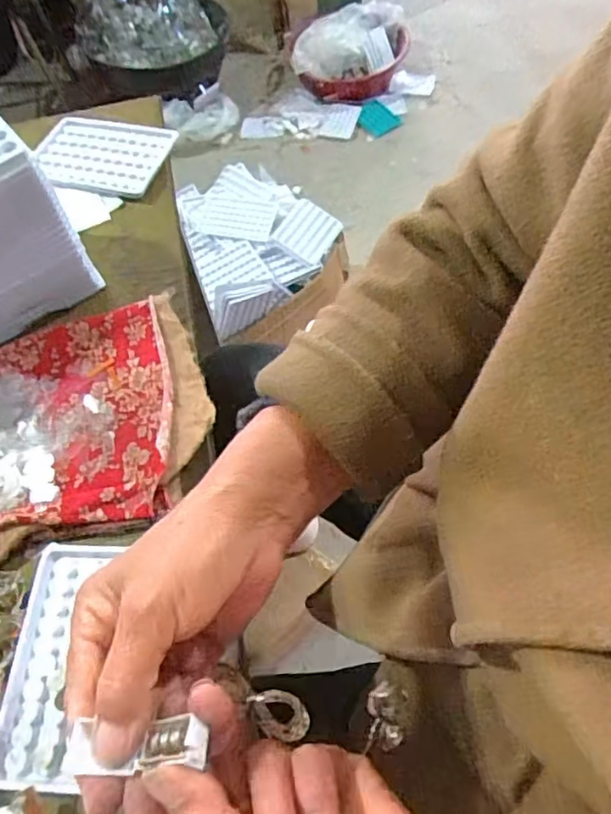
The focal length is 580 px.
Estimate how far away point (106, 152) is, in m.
0.559
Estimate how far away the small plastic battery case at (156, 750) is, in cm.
22.8
